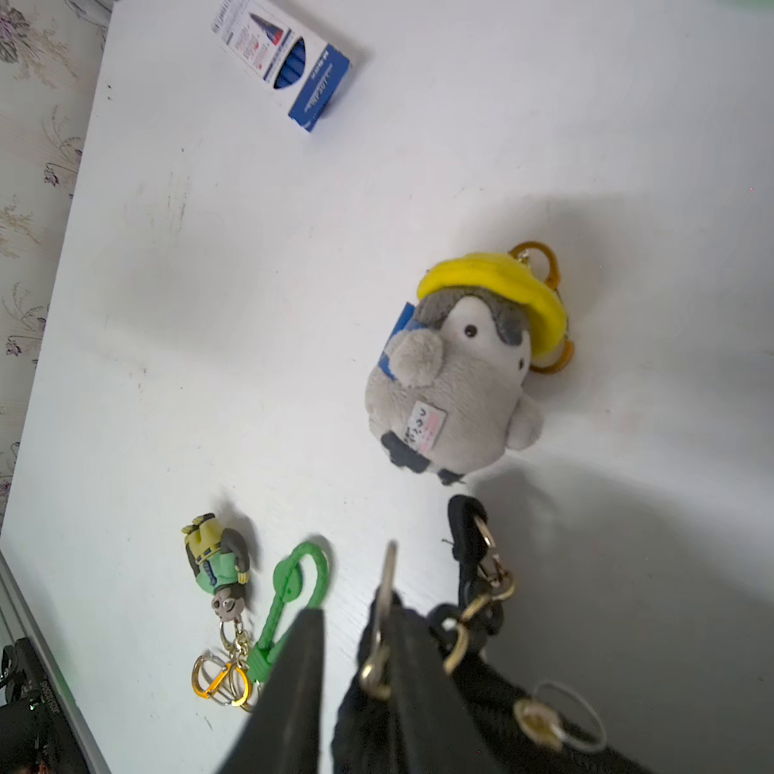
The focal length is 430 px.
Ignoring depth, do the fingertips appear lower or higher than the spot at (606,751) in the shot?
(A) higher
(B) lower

A

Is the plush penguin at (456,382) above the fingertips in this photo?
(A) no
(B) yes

B

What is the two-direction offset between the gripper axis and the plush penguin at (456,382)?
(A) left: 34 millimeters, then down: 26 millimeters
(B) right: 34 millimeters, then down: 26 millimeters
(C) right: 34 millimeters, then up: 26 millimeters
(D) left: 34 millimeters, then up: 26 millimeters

C

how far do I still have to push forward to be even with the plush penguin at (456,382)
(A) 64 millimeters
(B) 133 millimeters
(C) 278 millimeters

A

